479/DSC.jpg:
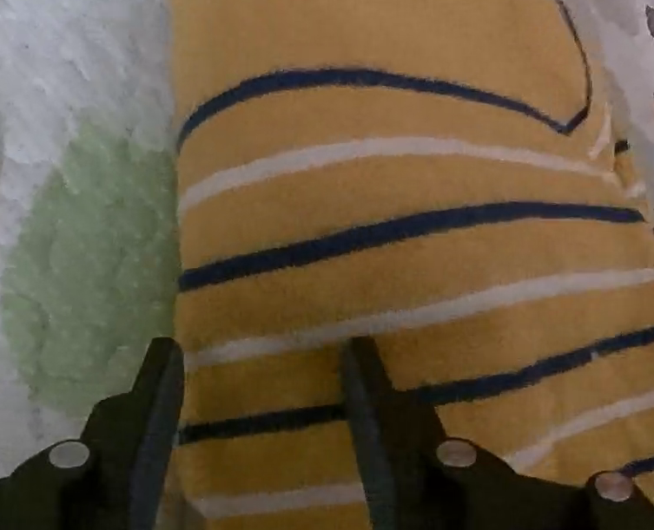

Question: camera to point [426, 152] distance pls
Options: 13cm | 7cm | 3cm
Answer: 13cm

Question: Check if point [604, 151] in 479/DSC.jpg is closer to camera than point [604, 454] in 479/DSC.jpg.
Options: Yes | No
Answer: No

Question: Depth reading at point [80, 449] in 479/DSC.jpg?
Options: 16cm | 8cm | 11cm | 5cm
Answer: 8cm

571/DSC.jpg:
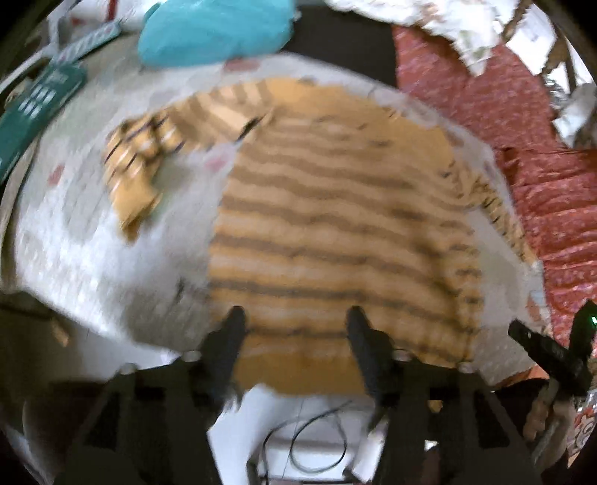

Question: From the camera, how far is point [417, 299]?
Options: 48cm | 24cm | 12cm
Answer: 24cm

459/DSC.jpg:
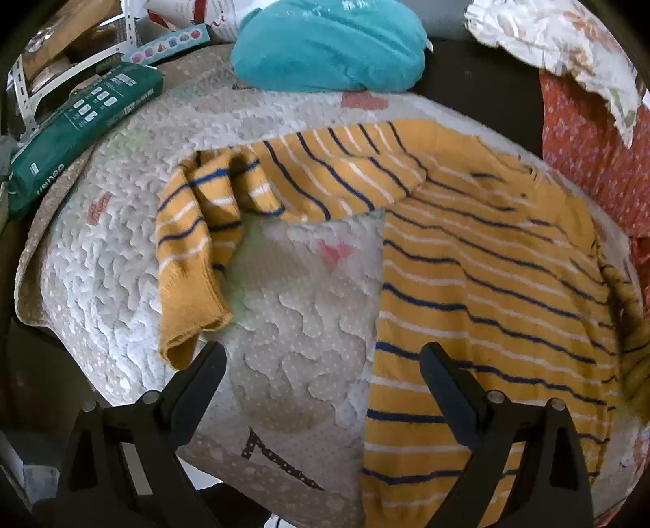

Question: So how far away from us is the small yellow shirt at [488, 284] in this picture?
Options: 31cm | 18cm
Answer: 18cm

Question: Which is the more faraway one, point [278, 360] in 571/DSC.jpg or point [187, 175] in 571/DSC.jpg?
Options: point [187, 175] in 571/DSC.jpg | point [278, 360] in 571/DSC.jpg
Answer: point [187, 175] in 571/DSC.jpg

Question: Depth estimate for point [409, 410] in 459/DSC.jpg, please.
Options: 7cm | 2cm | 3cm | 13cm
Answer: 13cm

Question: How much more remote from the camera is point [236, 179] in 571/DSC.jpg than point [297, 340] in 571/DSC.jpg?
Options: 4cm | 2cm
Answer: 4cm

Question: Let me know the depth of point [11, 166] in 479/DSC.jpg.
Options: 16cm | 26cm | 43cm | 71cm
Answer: 16cm

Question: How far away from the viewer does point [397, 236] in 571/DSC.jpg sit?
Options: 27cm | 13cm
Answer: 27cm

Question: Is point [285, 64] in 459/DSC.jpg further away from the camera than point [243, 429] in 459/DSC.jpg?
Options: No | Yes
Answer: Yes

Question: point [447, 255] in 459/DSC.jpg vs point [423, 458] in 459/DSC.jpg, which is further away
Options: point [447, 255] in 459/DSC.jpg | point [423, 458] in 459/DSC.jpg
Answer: point [447, 255] in 459/DSC.jpg

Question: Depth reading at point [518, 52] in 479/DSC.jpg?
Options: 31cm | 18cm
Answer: 18cm

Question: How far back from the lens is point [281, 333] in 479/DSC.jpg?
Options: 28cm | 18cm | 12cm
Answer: 12cm

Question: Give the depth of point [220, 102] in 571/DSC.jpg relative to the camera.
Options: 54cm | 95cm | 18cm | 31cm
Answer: 31cm

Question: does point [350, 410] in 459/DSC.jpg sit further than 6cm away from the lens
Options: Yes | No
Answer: Yes

